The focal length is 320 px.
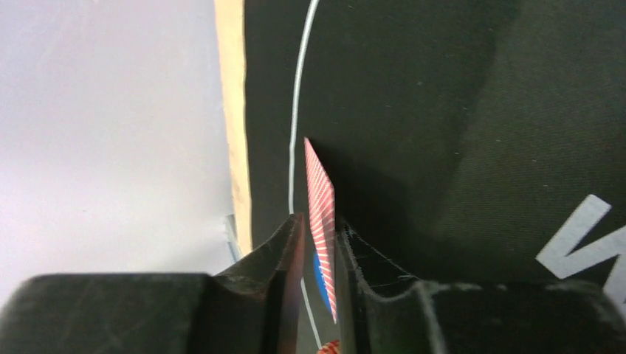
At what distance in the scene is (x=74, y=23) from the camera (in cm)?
34.8

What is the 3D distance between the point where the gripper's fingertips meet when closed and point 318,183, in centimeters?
3.4

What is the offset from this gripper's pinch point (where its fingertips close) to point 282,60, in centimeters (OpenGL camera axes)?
(-2.1, 10.3, -5.4)

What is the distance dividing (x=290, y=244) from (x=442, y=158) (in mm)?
56

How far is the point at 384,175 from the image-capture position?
131 mm

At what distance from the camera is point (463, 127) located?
92 mm

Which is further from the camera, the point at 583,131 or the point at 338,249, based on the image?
the point at 338,249

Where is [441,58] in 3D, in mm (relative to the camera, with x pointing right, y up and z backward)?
(36, 36, -94)

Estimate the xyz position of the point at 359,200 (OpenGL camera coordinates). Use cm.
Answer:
(1.9, -0.9, -15.4)

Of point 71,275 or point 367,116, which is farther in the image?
point 367,116

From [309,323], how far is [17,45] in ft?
1.374

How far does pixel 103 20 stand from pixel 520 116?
1.440ft

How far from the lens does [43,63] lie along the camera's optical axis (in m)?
0.359

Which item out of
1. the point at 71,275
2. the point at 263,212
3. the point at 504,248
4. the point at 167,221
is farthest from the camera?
the point at 167,221

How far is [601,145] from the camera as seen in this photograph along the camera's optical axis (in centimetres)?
6.3

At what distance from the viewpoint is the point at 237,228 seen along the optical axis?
0.536 meters

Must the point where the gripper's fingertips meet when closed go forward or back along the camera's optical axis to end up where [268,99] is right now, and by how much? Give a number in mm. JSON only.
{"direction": "forward", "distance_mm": 96}

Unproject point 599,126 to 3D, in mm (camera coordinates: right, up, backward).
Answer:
(55, 11, -63)

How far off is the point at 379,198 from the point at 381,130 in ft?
0.098

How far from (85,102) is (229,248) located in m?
0.352

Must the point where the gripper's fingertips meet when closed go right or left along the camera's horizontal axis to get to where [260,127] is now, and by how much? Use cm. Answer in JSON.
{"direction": "left", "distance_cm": 4.8}

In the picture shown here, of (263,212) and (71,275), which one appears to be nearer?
(71,275)

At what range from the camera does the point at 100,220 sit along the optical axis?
51.4 centimetres

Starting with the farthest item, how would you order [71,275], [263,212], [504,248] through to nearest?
1. [263,212]
2. [504,248]
3. [71,275]

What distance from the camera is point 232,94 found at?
35.4 cm

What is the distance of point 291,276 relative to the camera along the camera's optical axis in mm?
84
